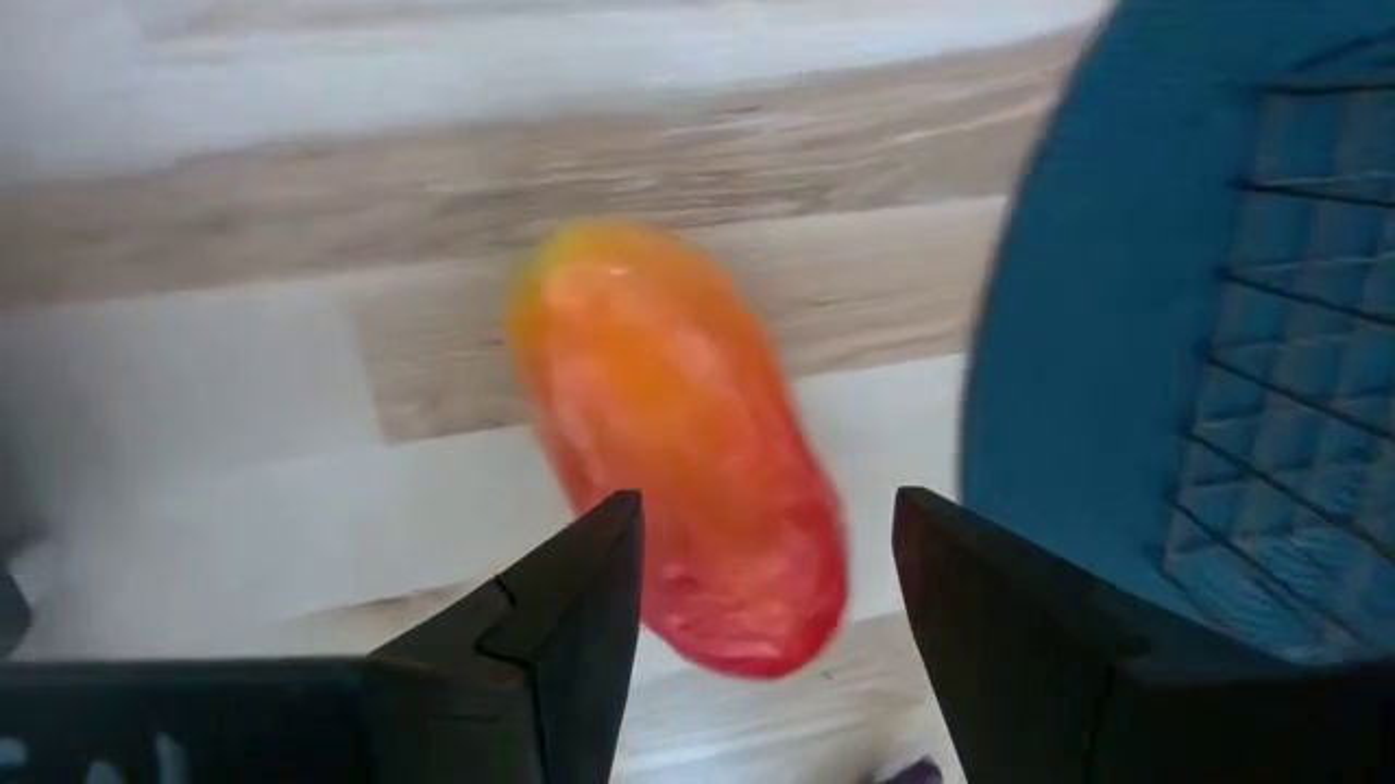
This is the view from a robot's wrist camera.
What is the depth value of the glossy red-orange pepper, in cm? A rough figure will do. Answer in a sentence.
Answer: From the look of it, the glossy red-orange pepper is 14 cm from the camera.
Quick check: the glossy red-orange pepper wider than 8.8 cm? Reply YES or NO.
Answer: NO
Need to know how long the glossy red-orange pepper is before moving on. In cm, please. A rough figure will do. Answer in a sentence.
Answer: The object referred to as the glossy red-orange pepper is roughly 11 cm long.
